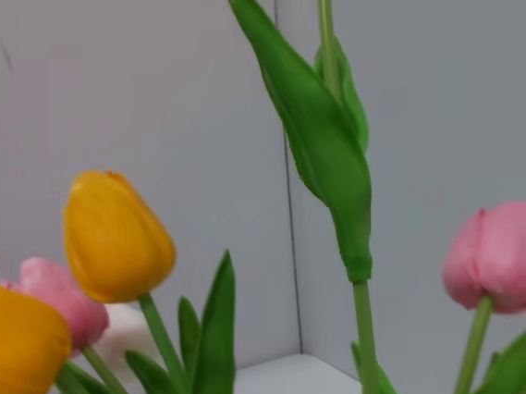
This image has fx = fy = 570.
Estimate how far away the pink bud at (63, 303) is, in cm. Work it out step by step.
True size: about 4.3 cm
Edge pixels: (21, 265), (99, 336)
Apparent size = sqrt((99 - 21)^2 + (336 - 265)^2) = 105 px
Distance = focal length * true size / apparent size = 570 * 4.3 / 105 = 23.3 cm
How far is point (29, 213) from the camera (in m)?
0.680
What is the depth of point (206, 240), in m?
0.779
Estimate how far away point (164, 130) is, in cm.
73.1
